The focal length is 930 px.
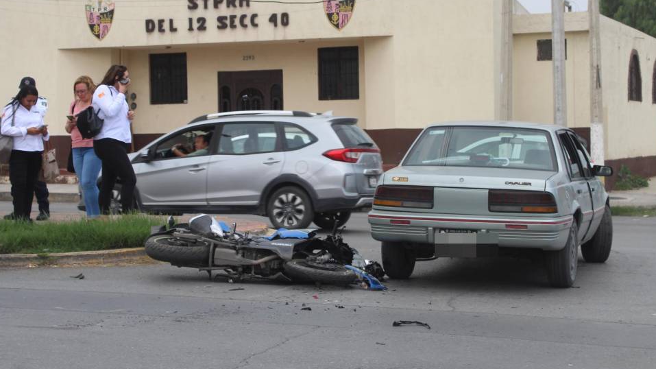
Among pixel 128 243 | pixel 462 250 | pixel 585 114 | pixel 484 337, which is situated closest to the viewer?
pixel 484 337

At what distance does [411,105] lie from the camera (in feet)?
77.6

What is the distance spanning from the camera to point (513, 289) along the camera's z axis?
341 inches

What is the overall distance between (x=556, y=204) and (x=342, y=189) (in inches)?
197

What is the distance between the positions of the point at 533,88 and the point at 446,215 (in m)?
16.6

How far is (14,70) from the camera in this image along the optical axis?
26544 mm

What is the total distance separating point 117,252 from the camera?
32.2 feet

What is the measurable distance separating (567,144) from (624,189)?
51.5 ft

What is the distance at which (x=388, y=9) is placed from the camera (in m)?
23.7

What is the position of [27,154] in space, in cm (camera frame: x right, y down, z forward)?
(-367, -36, 1134)

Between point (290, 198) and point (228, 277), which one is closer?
point (228, 277)

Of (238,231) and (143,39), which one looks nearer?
(238,231)

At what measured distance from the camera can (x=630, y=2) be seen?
57979 millimetres

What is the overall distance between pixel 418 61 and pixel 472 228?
16.0 m

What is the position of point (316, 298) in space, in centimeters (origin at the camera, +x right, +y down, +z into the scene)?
(-10, 98, 794)

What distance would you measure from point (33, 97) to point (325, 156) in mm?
3894

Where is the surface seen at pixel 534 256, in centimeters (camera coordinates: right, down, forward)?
(191, 66, 858)

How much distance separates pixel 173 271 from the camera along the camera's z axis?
9.44 metres

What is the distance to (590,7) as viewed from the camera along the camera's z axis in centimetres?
2087

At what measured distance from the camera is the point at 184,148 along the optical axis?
44.6ft

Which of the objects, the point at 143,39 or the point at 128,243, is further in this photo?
the point at 143,39

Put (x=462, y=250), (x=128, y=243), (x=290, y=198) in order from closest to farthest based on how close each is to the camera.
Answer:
(x=462, y=250) → (x=128, y=243) → (x=290, y=198)

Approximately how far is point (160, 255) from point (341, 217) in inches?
214
